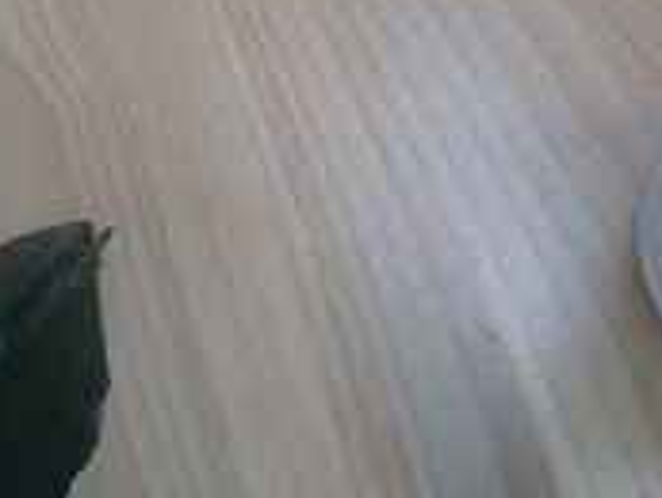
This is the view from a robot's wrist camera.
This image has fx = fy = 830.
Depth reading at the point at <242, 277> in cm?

16.8 cm

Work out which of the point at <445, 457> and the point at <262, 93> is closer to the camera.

the point at <445, 457>

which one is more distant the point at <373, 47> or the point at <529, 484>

the point at <373, 47>

